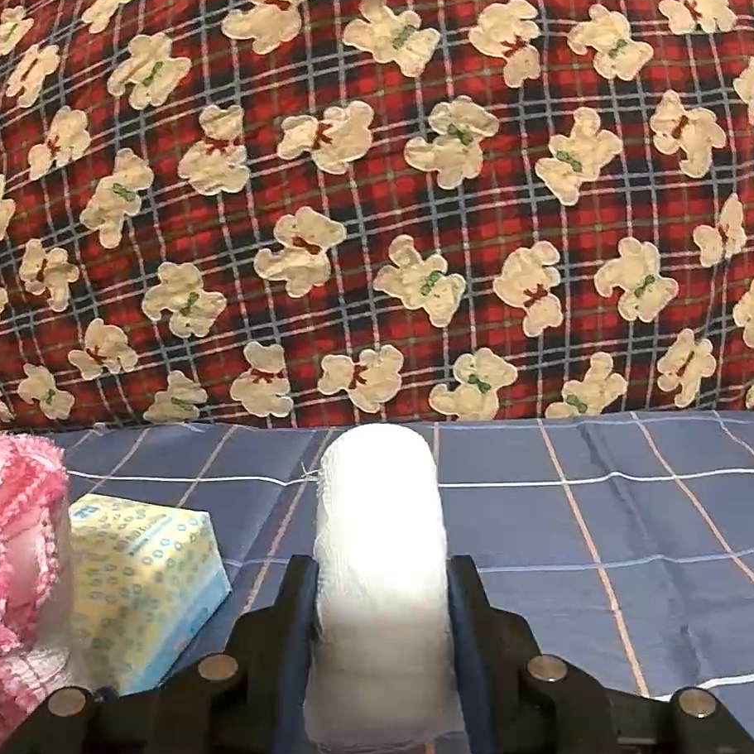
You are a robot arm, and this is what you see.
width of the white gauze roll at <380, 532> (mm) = 29
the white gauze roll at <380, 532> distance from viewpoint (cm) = 11.1
